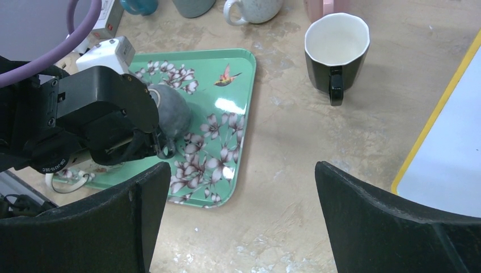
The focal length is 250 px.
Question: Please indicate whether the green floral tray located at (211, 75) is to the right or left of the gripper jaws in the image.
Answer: left

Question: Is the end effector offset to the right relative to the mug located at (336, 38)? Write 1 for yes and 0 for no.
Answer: 0

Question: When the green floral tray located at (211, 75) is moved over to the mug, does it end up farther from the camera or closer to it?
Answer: closer

